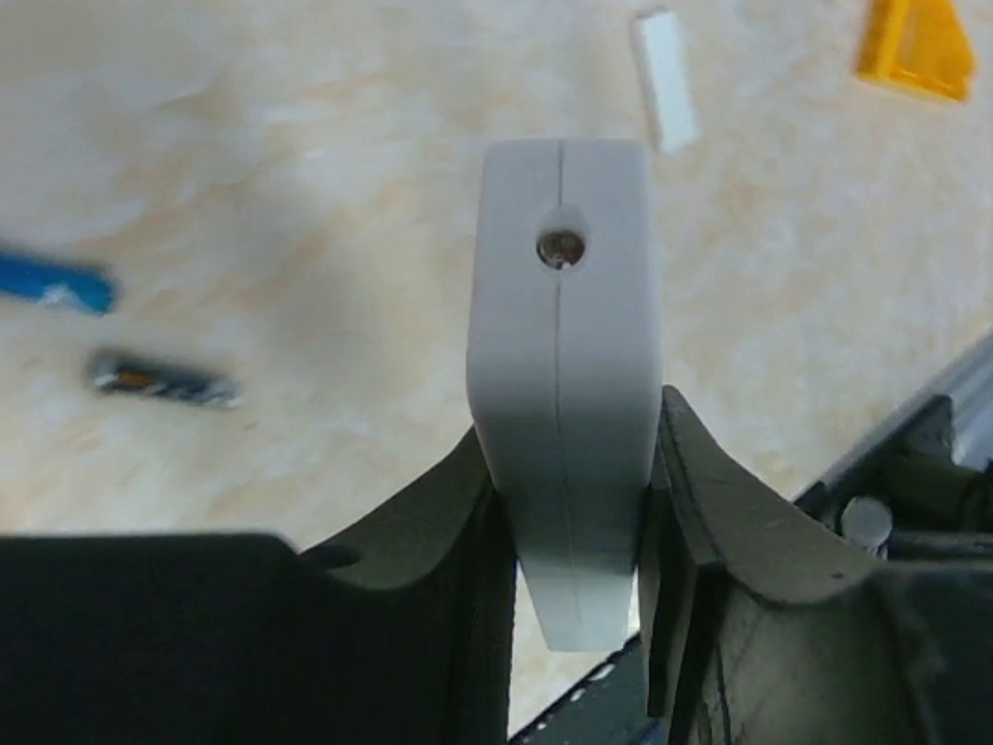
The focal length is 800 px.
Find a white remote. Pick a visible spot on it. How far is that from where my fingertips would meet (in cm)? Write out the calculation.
Where the fingertips would meet: at (590, 405), depth ≈ 14.9 cm
White remote: at (563, 318), depth ≈ 8.5 cm
Ahead = object depth - fingertip depth = 8.5 - 14.9 = -6.4 cm
Right of the fingertips ≈ -0.3 cm
Down from the fingertips ≈ -1.7 cm
Straight-line distance = √(ahead² + right² + down²) = √((-6.4)² + (-0.3)² + (-1.7)²) = 6.6 cm
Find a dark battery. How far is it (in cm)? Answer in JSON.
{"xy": [128, 374], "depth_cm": 22.9}
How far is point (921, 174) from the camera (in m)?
0.567
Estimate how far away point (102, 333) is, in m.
0.230
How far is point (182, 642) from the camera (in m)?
0.032
